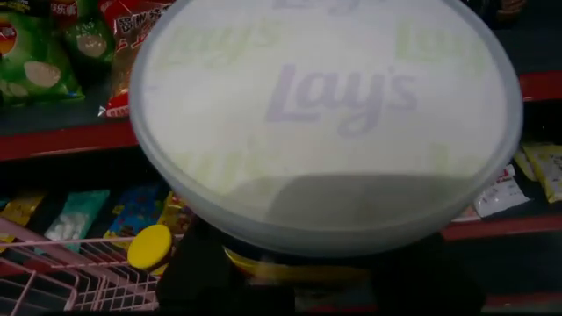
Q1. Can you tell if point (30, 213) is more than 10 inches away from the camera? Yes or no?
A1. Yes.

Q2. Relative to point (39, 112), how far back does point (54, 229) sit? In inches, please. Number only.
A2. 10.8

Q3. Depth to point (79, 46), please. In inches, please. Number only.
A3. 23.2

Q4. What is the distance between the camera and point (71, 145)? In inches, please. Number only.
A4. 19.3

